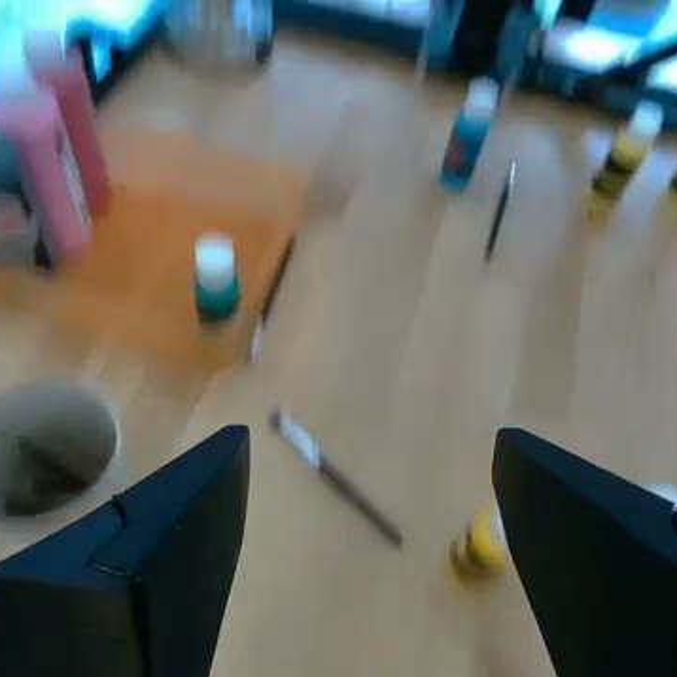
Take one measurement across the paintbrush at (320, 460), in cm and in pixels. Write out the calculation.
True size ≈ 13.3 cm
Endpoints: (272, 412), (402, 541)
Apparent size = √((402 − 272)² + (541 − 412)²) = 183 px
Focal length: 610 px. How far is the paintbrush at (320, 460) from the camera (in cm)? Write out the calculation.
Distance from the camera = focal length × true size / apparent size = 610 × 13.3 / 183 = 44.3 cm
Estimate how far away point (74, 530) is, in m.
0.067
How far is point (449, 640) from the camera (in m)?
0.392
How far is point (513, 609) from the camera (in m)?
0.406
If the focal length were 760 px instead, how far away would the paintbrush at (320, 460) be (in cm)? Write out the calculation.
Distance from the camera = focal length × true size / apparent size = 760 × 13.3 / 183 = 55.2 cm
